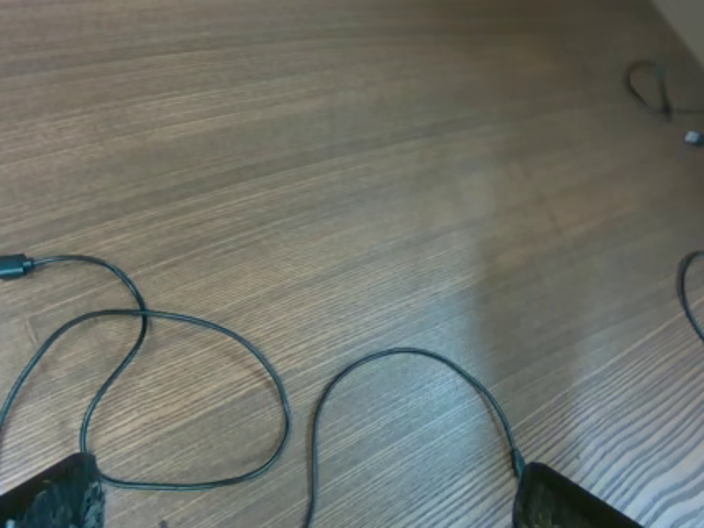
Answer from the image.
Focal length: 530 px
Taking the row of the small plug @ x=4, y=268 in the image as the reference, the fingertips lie below it.
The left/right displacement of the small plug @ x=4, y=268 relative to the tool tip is 19.7cm left.
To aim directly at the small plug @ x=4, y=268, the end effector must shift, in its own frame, down.
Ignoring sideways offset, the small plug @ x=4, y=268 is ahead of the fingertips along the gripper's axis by 23.6cm.
